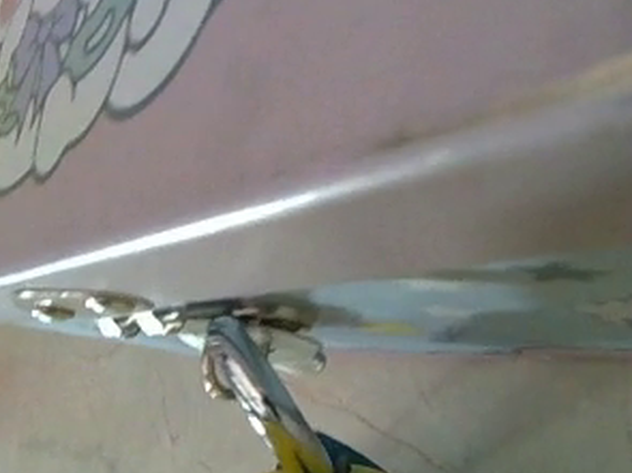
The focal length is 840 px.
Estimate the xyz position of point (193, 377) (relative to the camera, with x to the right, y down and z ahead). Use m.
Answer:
(-0.028, 0.033, 0.198)

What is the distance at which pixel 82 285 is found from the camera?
0.079 meters

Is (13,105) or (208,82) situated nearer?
(208,82)

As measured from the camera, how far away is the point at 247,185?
1.98 inches

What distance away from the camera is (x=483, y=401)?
127mm

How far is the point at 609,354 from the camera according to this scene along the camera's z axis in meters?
0.111

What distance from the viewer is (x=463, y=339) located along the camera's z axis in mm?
108

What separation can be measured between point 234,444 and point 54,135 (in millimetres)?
110

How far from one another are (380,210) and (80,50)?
0.156ft

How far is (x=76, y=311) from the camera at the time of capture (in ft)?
0.312

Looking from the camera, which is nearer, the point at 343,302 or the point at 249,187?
the point at 249,187

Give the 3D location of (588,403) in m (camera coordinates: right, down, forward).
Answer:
(0.036, 0.022, 0.113)

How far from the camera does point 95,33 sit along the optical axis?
79 mm

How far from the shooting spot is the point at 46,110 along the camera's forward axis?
3.37 inches

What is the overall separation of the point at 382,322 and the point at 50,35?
48mm

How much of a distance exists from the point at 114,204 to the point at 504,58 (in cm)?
3.8
